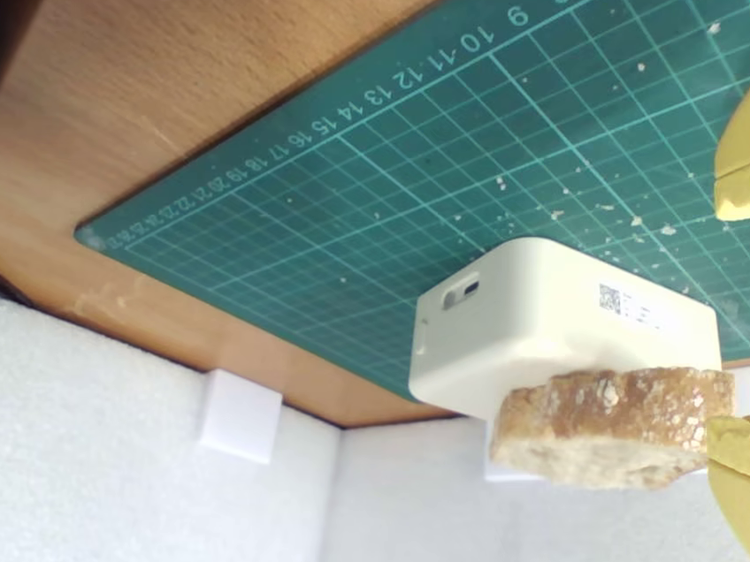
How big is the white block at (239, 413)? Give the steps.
True size ≈ 6.7 cm
Opposite edges: (231, 453), (246, 380)
Size in pixels = √((246 - 231)² + (453 - 380)²) = 75 px
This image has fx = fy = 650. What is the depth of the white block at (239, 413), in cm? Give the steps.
Depth = focal length × true size / size in pixels = 650 × 6.7 / 75 = 58.1 cm
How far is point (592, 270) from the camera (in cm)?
32.2
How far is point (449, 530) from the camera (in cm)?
55.4
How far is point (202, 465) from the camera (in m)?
0.564
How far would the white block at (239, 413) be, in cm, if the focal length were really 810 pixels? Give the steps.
Depth = focal length × true size / size in pixels = 810 × 6.7 / 75 = 72.4 cm
